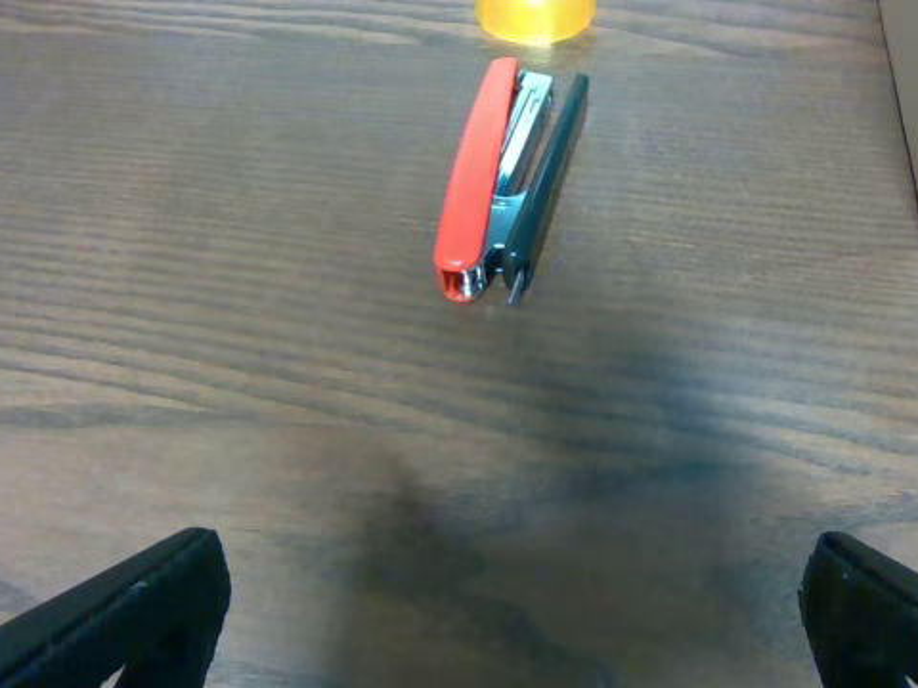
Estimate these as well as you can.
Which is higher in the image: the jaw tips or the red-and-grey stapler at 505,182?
The red-and-grey stapler at 505,182
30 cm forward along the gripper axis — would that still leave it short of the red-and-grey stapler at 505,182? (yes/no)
No
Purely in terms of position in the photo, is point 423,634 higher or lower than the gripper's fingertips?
Lower
